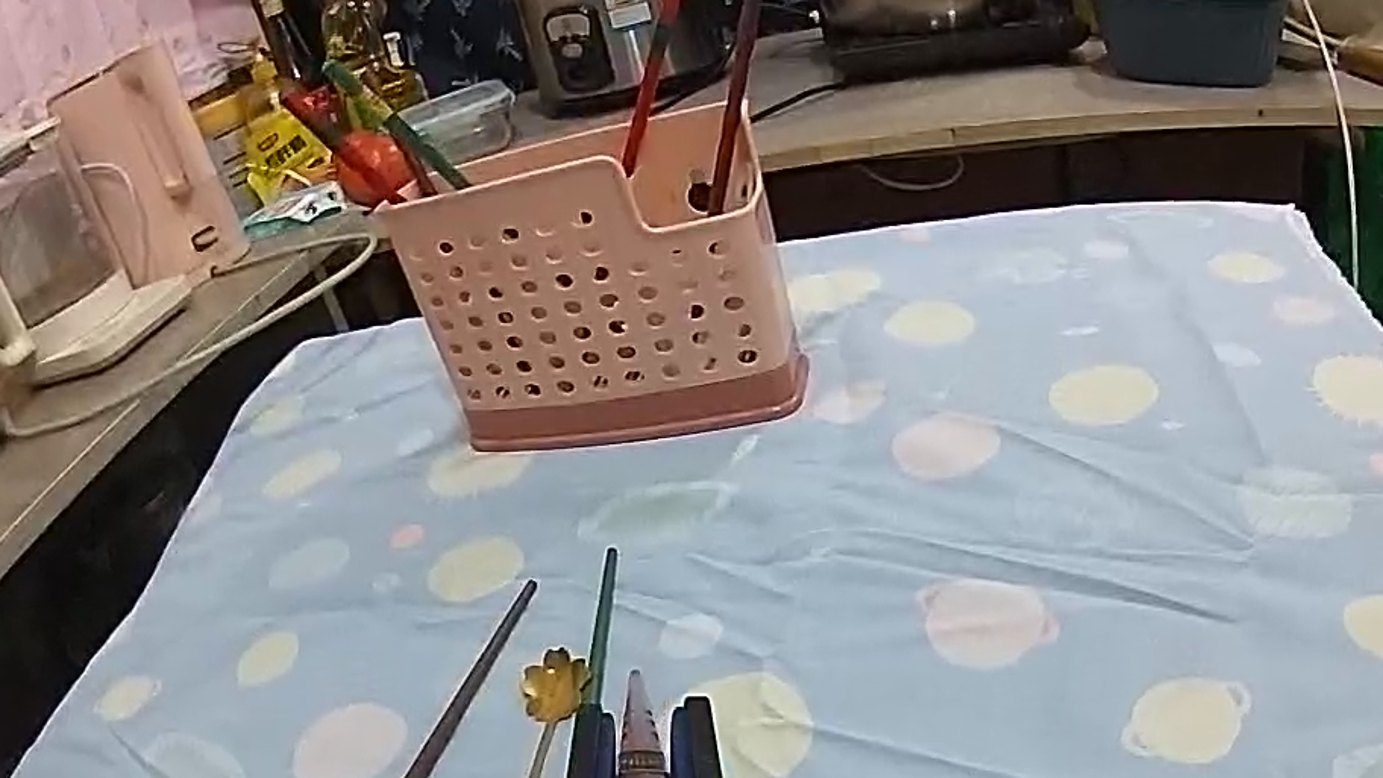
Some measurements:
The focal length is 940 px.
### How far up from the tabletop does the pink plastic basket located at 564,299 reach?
5.5 inches

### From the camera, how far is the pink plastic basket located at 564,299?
17.3 inches

